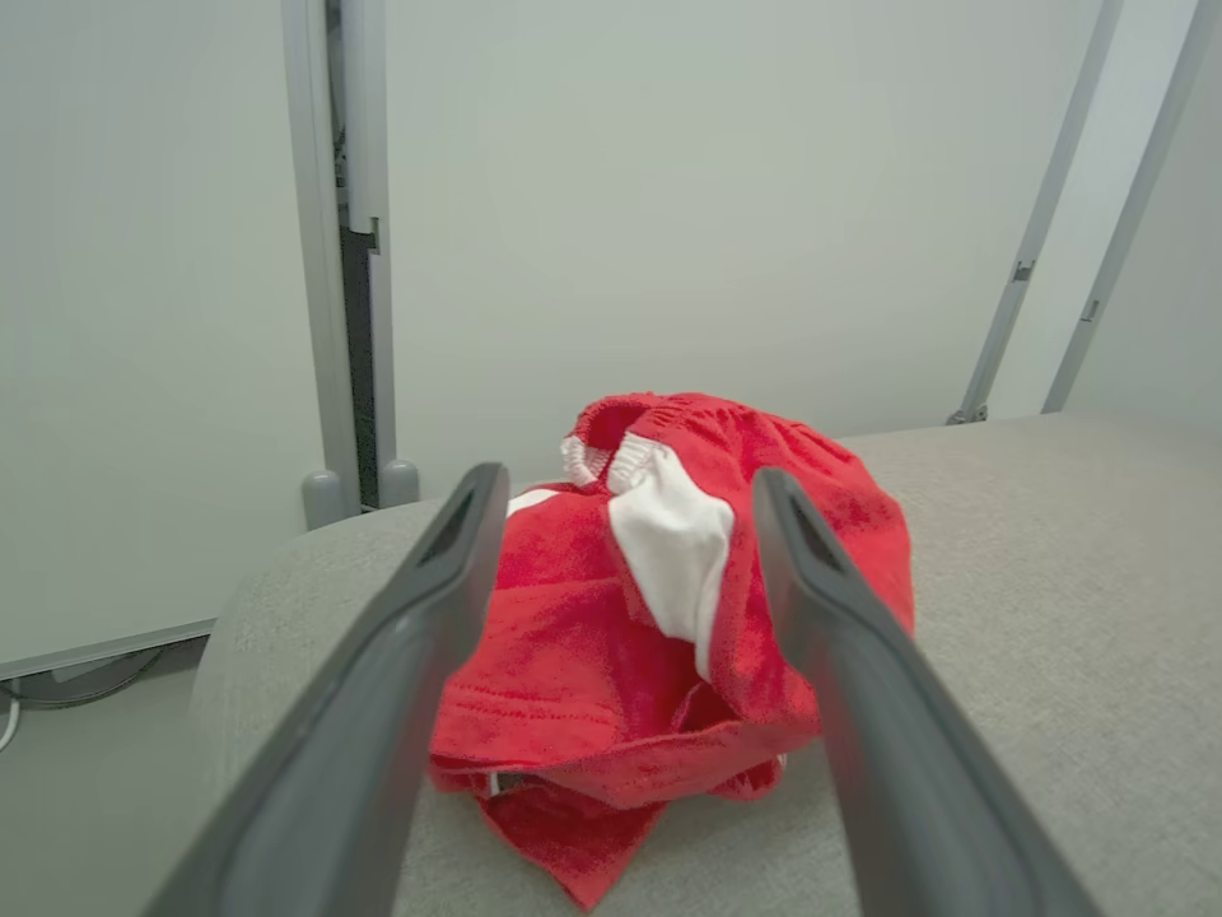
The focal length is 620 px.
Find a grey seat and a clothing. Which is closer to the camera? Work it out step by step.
Grey seat: pixel (1185, 615), depth ~ 36.0 cm
Clothing: pixel (625, 698), depth ~ 18.3 cm
Comparison: 18.3 < 36.0
Closer: clothing
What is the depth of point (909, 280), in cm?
96.7
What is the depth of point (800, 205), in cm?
79.9
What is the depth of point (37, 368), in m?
0.497
